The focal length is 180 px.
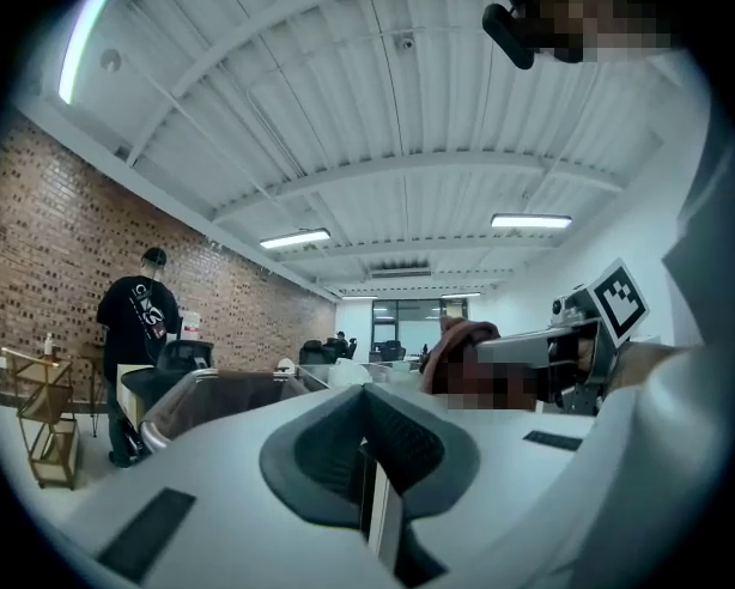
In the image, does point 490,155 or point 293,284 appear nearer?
point 490,155

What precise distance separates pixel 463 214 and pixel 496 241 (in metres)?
1.110

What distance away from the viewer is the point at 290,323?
4.594 meters

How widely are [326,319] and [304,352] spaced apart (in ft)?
8.501

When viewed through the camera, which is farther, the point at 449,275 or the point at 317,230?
the point at 449,275

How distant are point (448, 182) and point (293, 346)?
504.0 cm

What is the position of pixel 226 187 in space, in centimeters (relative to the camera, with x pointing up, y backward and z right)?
(165.0, -210.5, -218.1)

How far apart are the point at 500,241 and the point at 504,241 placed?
0.275 feet

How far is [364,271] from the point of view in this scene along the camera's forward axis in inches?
191.92

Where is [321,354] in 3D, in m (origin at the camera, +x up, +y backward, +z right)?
(-0.919, -2.614, -0.695)

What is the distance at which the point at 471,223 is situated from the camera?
2.841 metres

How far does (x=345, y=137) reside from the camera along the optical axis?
1591 mm

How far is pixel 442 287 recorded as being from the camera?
4.866 meters

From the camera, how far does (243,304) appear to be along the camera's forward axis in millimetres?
3163

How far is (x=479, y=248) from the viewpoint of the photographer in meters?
3.203

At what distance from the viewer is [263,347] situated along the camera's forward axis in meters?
3.616

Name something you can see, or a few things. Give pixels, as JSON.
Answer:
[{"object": "cloth", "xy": [454, 344]}]

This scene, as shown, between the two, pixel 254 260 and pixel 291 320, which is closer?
pixel 254 260
